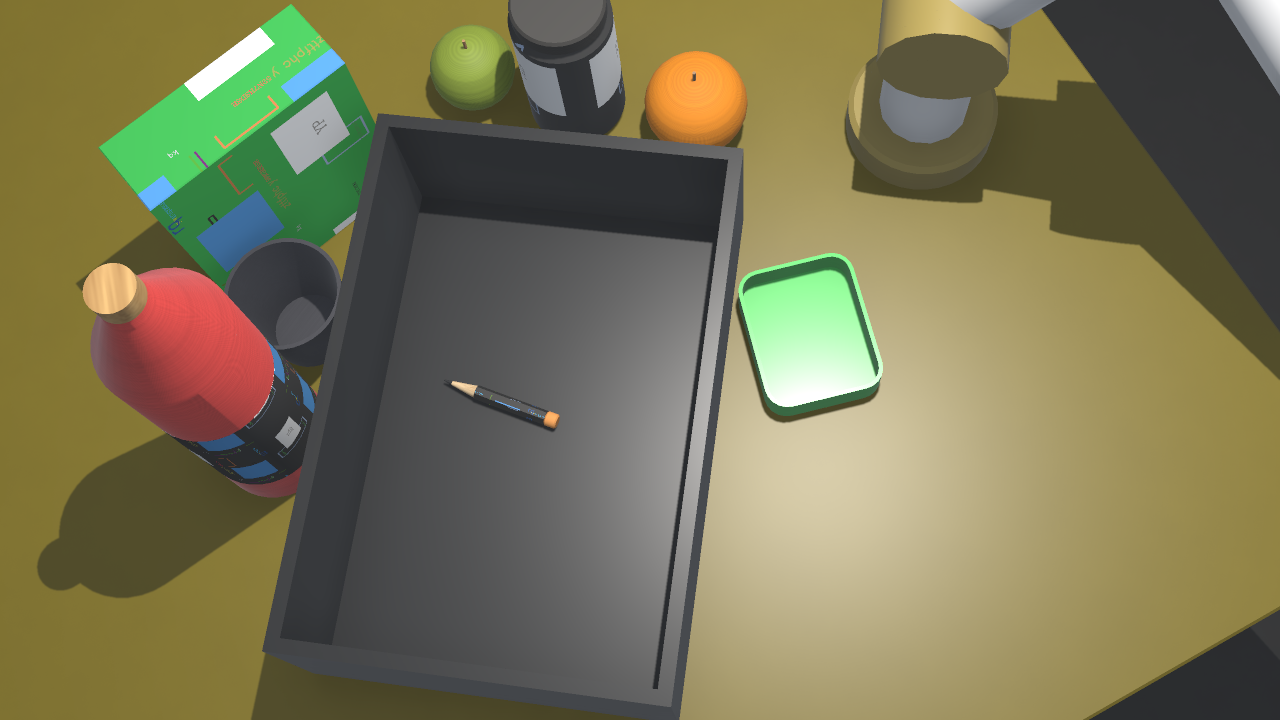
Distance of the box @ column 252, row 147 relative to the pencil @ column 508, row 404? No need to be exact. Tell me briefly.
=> approx 257 millimetres
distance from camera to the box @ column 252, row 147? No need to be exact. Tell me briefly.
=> The camera is 991 millimetres from the box @ column 252, row 147.
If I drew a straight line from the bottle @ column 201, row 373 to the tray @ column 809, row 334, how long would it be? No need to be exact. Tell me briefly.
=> Around 449 millimetres.
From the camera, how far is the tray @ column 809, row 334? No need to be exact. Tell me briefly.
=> The depth is 1100 millimetres.
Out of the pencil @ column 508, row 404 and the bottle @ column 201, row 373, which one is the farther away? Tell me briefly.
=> That's the pencil.
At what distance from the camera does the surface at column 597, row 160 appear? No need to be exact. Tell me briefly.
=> 1051 millimetres, roughly.
